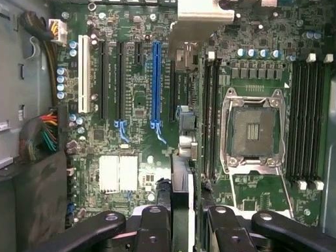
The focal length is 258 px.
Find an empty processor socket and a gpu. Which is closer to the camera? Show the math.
Empty processor socket: at (252, 127), depth ≈ 30.5 cm
Gpu: at (183, 187), depth ≈ 13.3 cm
Comparison: 13.3 < 30.5
Closer to the camera: gpu
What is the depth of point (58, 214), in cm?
26.5
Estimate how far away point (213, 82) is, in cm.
29.7
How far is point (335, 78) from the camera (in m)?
0.30
